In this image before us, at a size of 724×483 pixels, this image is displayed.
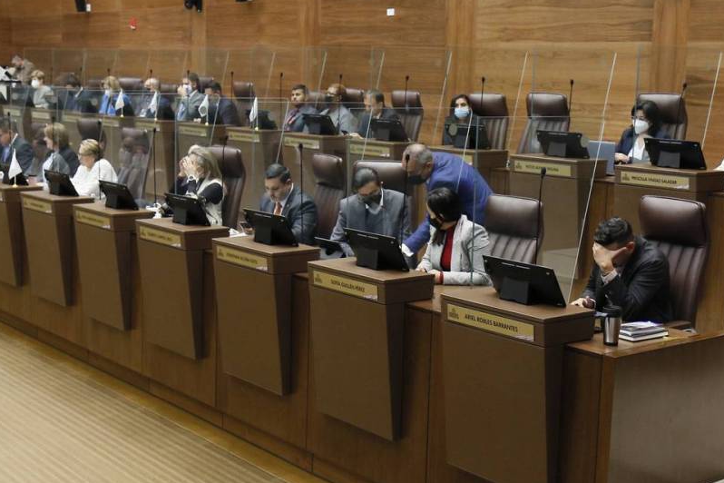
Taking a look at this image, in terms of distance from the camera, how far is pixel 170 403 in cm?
464

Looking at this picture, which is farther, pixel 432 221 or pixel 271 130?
pixel 271 130

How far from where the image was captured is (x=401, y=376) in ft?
10.8

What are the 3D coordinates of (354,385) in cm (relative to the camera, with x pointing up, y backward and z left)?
(-48, -341, 3)

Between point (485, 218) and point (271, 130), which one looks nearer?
point (485, 218)

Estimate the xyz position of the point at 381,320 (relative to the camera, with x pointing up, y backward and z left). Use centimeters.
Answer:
(-25, -325, -6)

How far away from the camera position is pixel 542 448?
277cm

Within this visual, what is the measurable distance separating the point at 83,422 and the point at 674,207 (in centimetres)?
261

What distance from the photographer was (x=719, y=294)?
4.43 meters

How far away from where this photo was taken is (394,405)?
3295 millimetres

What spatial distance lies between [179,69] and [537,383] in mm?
9904

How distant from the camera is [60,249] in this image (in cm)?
506

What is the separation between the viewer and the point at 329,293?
11.3ft

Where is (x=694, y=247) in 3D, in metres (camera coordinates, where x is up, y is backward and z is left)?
(-0.02, -3.65, -1.19)

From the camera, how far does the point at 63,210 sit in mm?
5037

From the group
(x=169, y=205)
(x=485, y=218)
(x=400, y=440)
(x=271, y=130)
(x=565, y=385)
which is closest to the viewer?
(x=565, y=385)

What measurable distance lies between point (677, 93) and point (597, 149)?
1.97 meters

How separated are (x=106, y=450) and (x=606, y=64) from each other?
5368mm

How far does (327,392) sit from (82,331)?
2.08 m

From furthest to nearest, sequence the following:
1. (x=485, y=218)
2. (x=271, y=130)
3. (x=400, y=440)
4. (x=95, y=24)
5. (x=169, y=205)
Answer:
(x=95, y=24), (x=271, y=130), (x=169, y=205), (x=485, y=218), (x=400, y=440)

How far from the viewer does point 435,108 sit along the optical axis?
9.15 m

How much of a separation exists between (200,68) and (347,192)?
7.24 meters

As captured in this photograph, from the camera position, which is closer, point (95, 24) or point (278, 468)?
point (278, 468)
